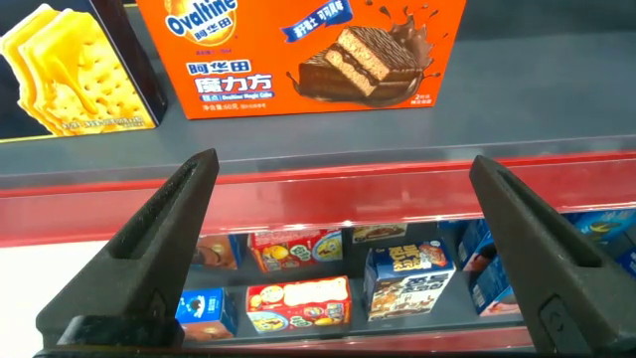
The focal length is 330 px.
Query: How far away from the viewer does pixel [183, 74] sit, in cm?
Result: 20.1
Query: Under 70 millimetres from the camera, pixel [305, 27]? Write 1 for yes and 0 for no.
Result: 0
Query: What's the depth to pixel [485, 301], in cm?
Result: 49.5
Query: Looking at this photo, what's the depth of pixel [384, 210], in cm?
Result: 21.2
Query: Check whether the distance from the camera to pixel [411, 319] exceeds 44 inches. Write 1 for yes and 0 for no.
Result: 0
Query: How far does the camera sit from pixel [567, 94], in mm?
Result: 243
